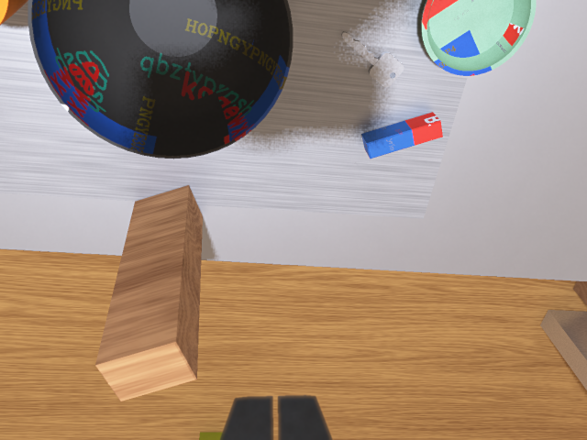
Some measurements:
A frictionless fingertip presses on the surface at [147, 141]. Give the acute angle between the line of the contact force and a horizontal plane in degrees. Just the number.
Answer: 6
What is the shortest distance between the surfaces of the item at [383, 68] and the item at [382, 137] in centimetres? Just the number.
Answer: 2.9
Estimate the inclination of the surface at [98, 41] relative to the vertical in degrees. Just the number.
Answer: 45
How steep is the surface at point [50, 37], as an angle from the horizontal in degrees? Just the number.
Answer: 78
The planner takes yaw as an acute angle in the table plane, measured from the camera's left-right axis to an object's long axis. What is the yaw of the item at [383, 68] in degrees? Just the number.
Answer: 39
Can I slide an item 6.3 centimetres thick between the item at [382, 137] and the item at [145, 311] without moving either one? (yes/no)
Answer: yes
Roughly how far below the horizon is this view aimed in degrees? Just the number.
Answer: 57
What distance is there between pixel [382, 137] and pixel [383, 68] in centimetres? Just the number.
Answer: 4.6
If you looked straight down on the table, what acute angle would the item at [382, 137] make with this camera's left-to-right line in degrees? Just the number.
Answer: 15
